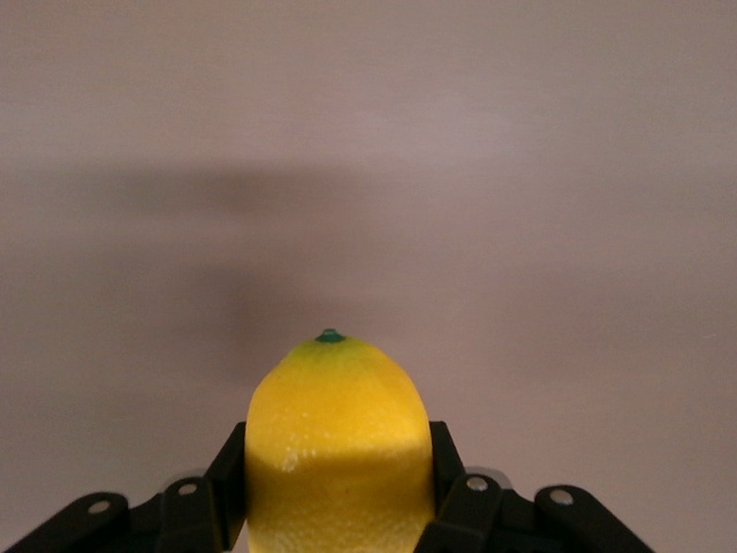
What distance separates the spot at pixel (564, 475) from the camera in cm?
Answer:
35.9 centimeters.
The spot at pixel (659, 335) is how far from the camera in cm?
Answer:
33.1 centimeters.
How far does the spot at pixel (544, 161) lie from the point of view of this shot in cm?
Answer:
29.5 centimeters.
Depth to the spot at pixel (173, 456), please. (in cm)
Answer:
33.9 centimeters.
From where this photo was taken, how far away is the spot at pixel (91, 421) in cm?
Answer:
32.8 centimeters.
